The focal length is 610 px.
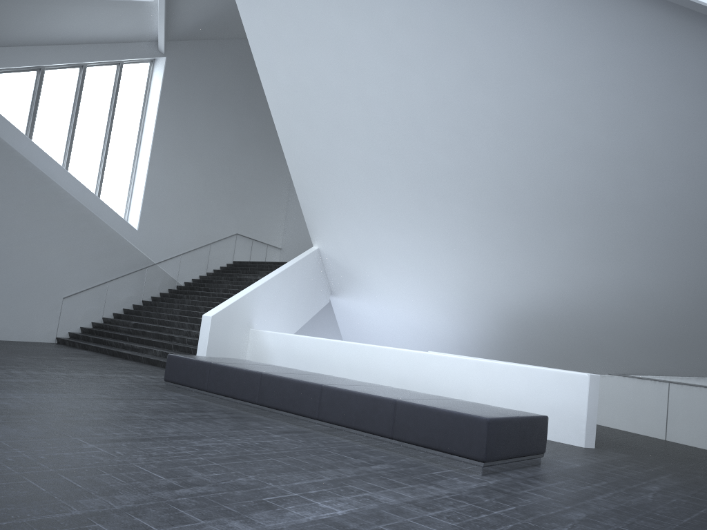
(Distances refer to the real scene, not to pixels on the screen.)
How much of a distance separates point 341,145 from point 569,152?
18.6 ft

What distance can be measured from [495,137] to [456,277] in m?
4.53

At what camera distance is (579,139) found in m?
9.49

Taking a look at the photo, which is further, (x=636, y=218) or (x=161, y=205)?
(x=161, y=205)

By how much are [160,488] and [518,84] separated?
312 inches

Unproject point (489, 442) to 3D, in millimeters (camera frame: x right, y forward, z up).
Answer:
(1363, 6121, -1770)

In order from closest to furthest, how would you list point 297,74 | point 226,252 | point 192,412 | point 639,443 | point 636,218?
point 192,412
point 636,218
point 639,443
point 297,74
point 226,252

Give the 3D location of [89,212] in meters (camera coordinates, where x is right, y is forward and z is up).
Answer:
(-7.71, 17.88, 1.52)

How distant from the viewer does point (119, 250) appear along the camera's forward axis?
19.0 m

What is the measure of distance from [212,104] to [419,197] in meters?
12.2

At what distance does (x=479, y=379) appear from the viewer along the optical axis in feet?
34.1

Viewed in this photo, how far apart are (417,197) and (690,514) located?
347 inches

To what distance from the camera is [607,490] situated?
242 inches

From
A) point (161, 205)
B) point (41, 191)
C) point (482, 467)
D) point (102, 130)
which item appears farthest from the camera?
point (161, 205)

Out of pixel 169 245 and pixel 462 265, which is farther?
pixel 169 245

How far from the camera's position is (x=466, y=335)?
52.3 ft

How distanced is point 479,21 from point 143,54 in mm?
13557

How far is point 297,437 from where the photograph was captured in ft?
22.7

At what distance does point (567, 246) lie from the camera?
36.8ft

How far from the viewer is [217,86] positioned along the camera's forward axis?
74.5ft

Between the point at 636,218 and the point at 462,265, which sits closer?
the point at 636,218

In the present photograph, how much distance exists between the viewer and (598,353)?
1272 centimetres

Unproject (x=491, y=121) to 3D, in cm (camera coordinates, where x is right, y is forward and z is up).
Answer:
(235, 1046, 246)
